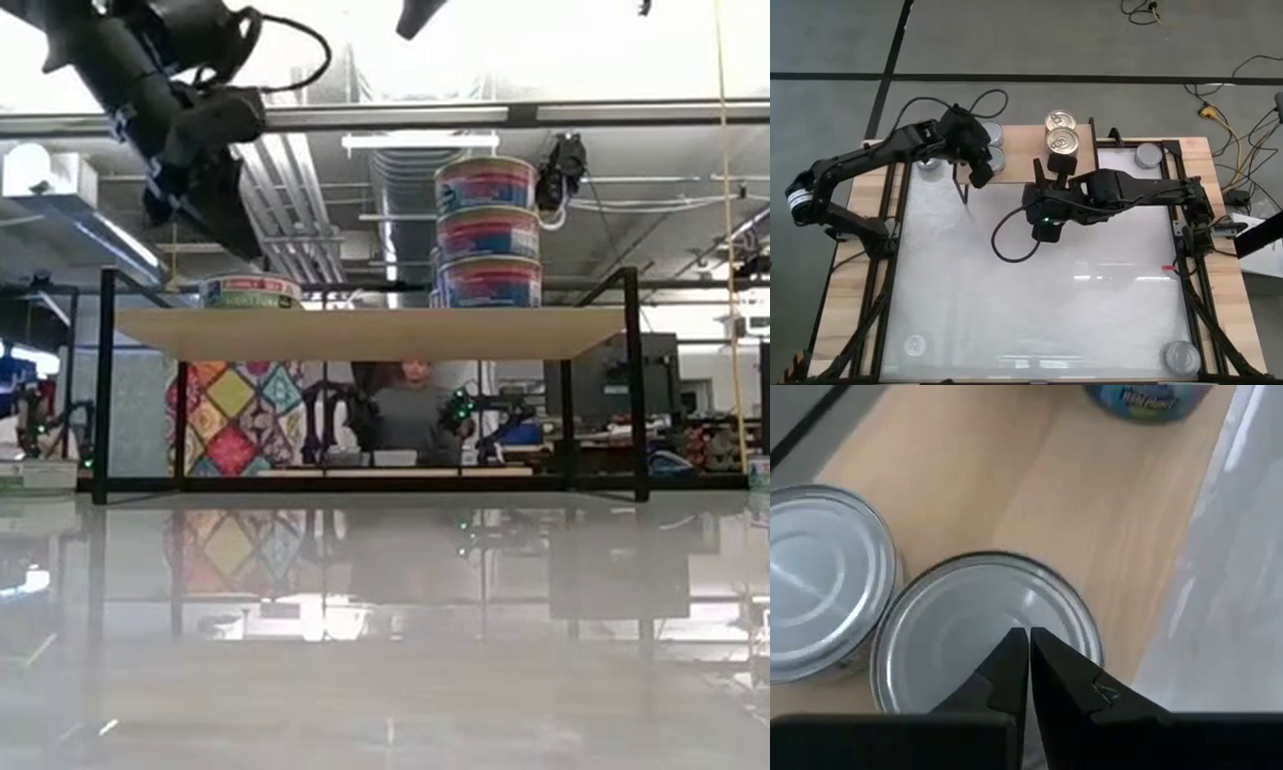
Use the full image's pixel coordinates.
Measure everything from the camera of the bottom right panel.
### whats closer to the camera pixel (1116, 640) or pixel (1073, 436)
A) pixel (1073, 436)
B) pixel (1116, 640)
B

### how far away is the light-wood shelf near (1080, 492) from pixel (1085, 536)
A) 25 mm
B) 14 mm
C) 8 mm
A

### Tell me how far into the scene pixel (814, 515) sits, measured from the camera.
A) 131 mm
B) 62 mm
A

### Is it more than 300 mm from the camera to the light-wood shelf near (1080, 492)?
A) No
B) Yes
A

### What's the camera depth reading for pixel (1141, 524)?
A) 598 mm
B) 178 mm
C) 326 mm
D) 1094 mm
B

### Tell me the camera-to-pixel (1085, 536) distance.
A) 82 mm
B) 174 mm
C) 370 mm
B

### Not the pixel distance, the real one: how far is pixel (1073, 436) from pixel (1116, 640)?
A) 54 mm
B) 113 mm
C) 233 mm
B

